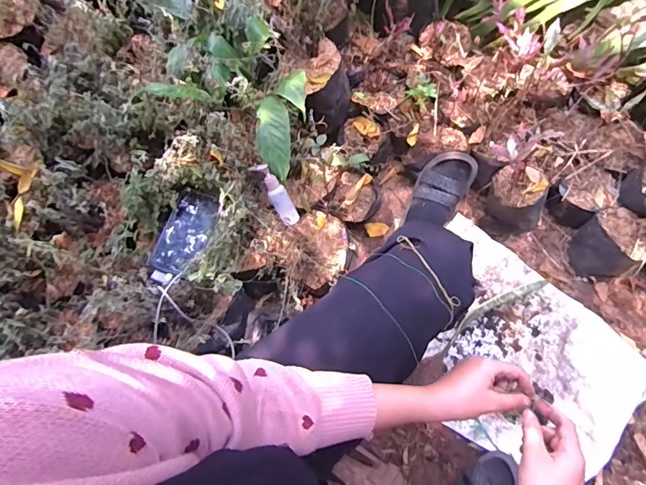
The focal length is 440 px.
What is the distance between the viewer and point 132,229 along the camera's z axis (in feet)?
2.653

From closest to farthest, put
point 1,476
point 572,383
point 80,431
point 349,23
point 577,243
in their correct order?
1. point 1,476
2. point 80,431
3. point 572,383
4. point 577,243
5. point 349,23

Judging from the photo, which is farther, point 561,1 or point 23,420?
point 561,1

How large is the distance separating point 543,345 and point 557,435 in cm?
44.5

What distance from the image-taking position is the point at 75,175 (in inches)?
34.90

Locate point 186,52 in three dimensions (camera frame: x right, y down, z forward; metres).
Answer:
(-0.242, -0.338, 0.806)

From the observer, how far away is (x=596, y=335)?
0.812 metres

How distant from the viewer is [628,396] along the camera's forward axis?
28.66 inches

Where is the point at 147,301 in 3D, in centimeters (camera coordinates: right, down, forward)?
(-26.0, 8.8, 67.7)

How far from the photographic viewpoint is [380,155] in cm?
96.1

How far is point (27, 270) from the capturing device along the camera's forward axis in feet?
2.762

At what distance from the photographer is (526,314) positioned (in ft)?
2.910

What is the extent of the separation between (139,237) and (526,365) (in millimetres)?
787

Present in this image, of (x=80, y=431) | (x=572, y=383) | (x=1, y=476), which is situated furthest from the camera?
(x=572, y=383)

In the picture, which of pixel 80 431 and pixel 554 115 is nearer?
pixel 80 431

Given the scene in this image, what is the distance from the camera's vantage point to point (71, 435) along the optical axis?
20.6cm

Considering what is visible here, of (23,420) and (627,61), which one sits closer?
(23,420)

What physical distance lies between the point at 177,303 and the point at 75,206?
299 millimetres

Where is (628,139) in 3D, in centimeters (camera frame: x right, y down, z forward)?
(61.9, -20.9, 84.1)

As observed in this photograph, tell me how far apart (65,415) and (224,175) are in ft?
2.046

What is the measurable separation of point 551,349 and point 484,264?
8.37 inches

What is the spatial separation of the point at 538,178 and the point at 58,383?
33.36 inches

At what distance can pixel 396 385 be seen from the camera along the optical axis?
1.595ft
